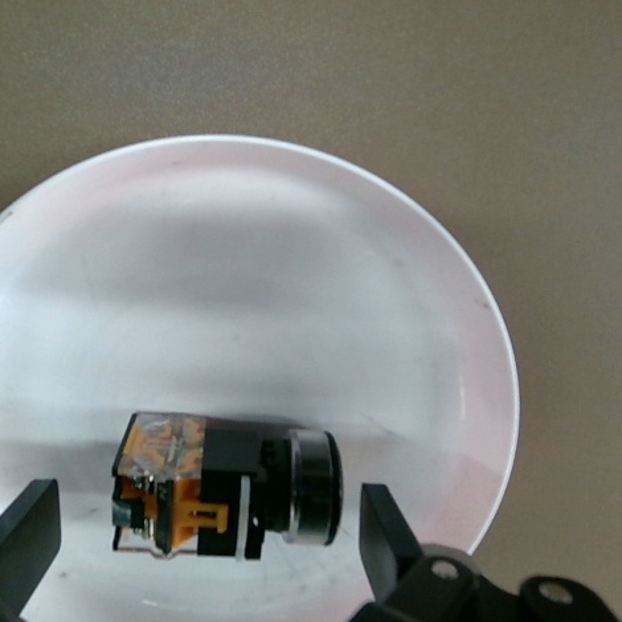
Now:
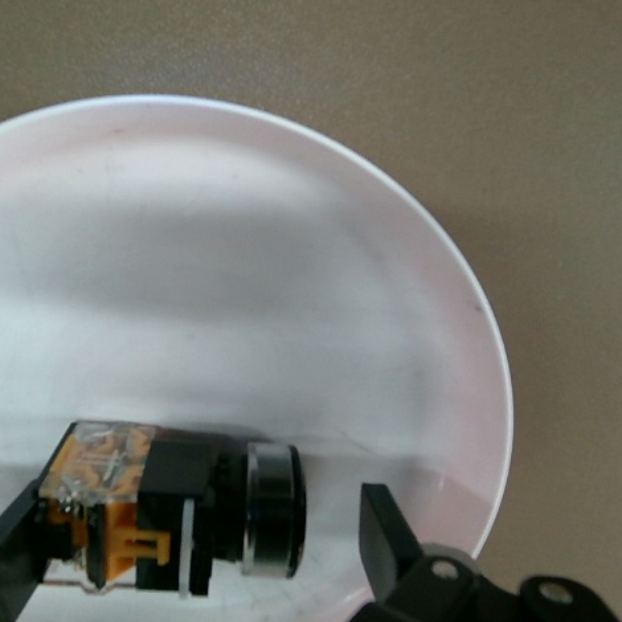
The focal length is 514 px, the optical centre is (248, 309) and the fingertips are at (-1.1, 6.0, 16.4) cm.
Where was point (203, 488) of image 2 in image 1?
[255, 467]
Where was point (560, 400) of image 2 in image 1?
[560, 385]
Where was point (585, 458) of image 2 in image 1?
[584, 436]
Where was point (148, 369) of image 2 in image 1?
[199, 366]
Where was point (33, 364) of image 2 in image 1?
[98, 364]
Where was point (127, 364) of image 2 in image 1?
[180, 362]
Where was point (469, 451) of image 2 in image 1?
[480, 432]
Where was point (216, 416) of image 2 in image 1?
[258, 406]
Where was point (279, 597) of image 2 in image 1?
[315, 568]
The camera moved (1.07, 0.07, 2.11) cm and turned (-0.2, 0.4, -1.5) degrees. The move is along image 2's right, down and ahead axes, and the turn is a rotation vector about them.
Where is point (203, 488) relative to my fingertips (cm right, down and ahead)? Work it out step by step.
In image 1: (255, 467)
Lens distortion: small
With the camera's turn undone = (255, 467) rotated by (0.2, -0.4, 1.5) degrees = (247, 465)
Shift in x = 247 - 203 = 44 px
Pixels from centre = 247 - 248 = -1 px
Depth = (focal length * move right - pixels from centre * move ahead) / shift = (514 * 1.07 - (-1) * 2.11) / 44 = (549.98 - (-2.11)) / 44 = 552.09 / 44 = 12.5 cm
Right of the camera = (x - centre x) * depth / focal length = (203 - 248) * 12.5 / 514 = -1.1 cm
Down from the camera = (y - centre y) * depth / focal length = (488 - 309) * 12.5 / 514 = 4.4 cm
Offset = (right, down, depth) - fingertips = (-1.1, 4.4, 12.5) - (-1.1, 6.0, 16.4) = (0.0, -1.6, -3.9) cm
Between the fingers? no
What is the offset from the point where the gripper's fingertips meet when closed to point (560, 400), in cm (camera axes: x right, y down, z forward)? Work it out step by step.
In image 1: (560, 385)
Lens distortion: small, but the point shifts too little to triangulate reliably
Depth ~ 15.5 cm
Right of the camera = (x - centre x) * depth / focal length = (560 - 248) * 15.5 / 514 = 9.4 cm
Down from the camera = (y - centre y) * depth / focal length = (400 - 309) * 15.5 / 514 = 2.7 cm
Offset = (right, down, depth) - fingertips = (9.4, 2.7, 15.5) - (-1.1, 6.0, 16.4) = (10.5, -3.3, -0.9) cm
Between the fingers? no
